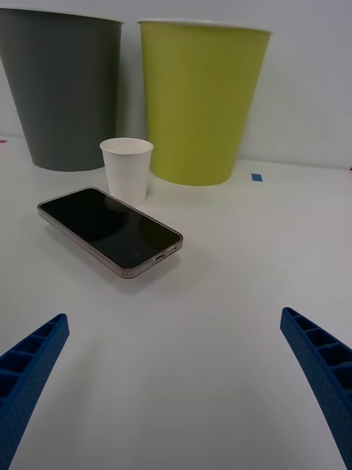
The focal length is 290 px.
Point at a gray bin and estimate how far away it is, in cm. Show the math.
Pixel: (64, 85)
Opposite edges: (52, 169), (61, 13)
Span in pixels = √((61 − 52)² + (169 − 13)²) = 156 px
Physical span ≈ 22.9 cm
Depth = focal length × physical span ÷ span in pixels = 290 × 22.9 ÷ 156 = 42.6 cm
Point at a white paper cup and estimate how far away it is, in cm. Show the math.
Pixel: (127, 167)
Opposite edges: (106, 168), (148, 174)
Span in pixels = √((148 − 106)² + (174 − 168)²) = 42 px
Physical span ≈ 5.8 cm
Depth = focal length × physical span ÷ span in pixels = 290 × 5.8 ÷ 42 = 40.0 cm
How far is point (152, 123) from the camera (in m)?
0.47
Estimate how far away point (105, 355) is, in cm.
21.7
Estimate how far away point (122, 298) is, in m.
0.27
